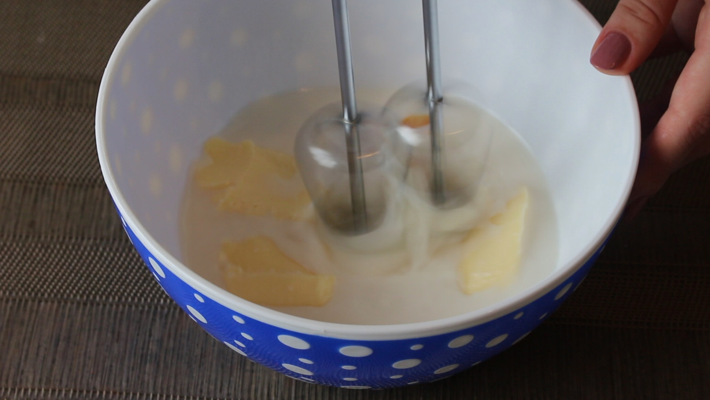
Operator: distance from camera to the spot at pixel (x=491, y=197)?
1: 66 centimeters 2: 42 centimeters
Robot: 2
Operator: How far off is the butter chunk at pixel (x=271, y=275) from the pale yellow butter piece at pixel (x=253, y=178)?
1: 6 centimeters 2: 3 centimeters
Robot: 1
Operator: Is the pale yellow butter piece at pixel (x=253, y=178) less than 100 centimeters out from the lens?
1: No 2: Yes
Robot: 2
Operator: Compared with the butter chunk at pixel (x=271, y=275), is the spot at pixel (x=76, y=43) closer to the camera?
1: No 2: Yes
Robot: 1
